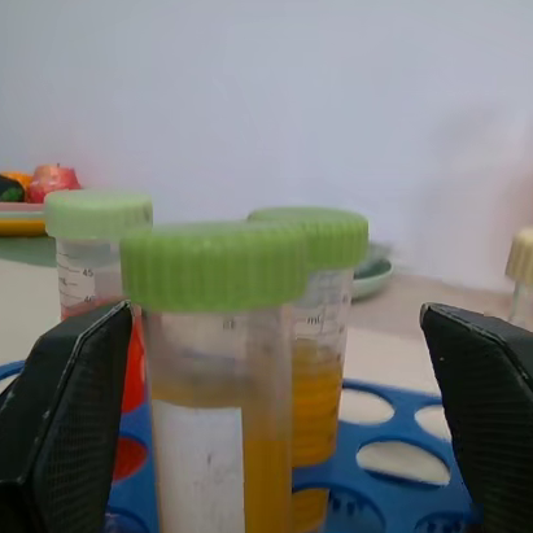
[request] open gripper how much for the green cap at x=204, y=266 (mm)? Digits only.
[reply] 13
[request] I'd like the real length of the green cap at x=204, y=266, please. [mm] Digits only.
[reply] 28
